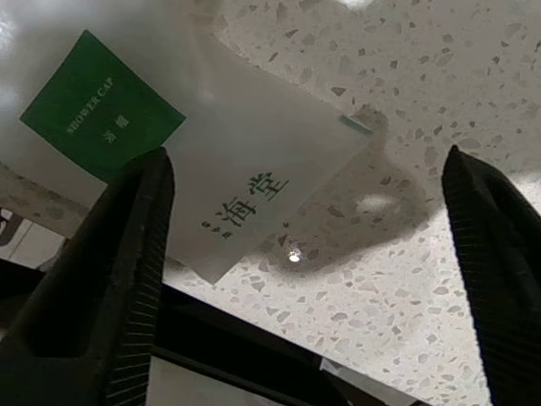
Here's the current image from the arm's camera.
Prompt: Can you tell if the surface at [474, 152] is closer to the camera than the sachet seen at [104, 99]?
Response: no

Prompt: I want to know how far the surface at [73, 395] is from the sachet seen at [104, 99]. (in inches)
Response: Best guess: 3.1 inches.

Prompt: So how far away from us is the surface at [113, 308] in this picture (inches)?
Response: Close to 3.6 inches.

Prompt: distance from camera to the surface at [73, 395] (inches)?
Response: 3.1 inches, roughly.

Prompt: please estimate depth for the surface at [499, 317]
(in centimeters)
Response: I'd say 10.6 centimeters.

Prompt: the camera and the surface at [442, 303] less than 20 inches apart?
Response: yes

